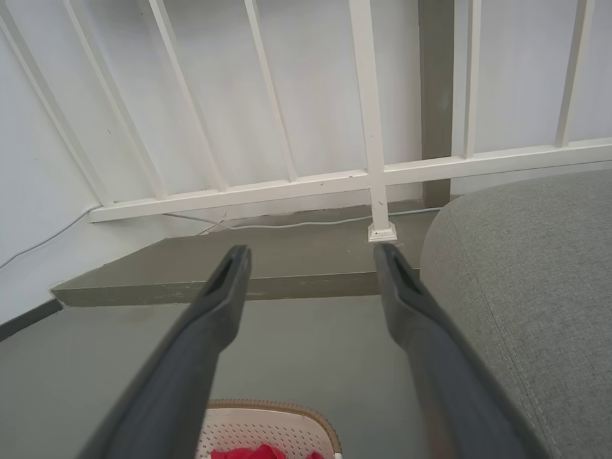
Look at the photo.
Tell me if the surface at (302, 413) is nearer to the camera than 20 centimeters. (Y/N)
N
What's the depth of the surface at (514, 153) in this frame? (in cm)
Maybe 66.2 centimeters.
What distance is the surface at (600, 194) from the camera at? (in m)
Its depth is about 0.326 meters.
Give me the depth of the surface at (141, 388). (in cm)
The surface at (141, 388) sits about 6.0 centimeters away.
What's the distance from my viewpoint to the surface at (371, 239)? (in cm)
I'd estimate 80.3 centimeters.
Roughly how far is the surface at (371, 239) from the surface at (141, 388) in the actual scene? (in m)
About 0.769 meters, straight-line.
